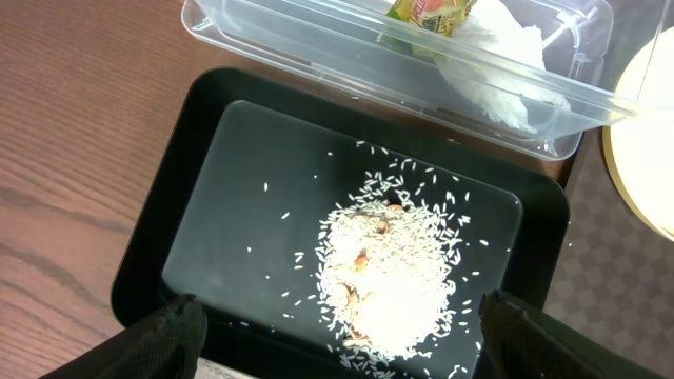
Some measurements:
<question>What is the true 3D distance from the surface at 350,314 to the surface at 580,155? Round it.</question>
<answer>I'd say 22cm.</answer>
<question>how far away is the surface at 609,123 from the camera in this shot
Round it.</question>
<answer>Roughly 19cm.</answer>
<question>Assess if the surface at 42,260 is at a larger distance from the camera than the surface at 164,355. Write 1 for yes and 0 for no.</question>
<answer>1</answer>
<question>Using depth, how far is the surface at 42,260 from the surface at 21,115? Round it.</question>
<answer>About 12cm.</answer>
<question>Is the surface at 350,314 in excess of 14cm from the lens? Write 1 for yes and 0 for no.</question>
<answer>1</answer>
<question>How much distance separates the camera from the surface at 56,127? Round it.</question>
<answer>The depth is 27cm.</answer>
